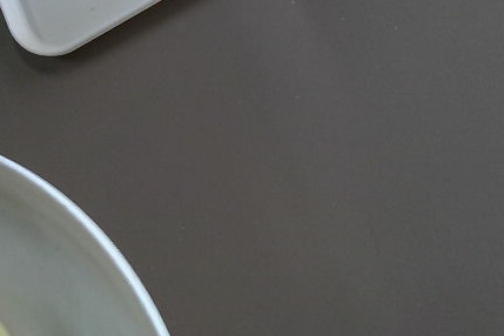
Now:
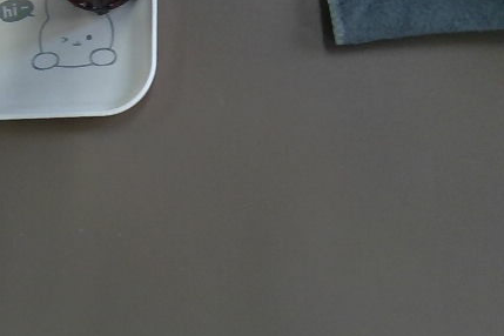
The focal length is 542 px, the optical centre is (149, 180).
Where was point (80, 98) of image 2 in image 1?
out of view
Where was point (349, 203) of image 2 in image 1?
out of view
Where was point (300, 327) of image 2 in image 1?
out of view
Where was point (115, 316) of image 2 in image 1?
out of view
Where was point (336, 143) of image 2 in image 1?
out of view
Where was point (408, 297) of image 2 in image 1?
out of view
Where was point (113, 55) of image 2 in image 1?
out of view
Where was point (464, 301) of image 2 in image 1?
out of view
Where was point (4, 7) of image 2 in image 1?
out of view
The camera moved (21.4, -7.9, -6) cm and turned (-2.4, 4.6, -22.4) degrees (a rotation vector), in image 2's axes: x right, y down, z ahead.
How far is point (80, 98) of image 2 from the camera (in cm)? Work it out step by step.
Same point in image 1: out of view, so can't triangulate
Depth by eye ≈ 36.7 cm
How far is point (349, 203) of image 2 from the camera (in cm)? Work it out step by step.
Same point in image 1: out of view, so can't triangulate
Depth by eye ≈ 32.6 cm
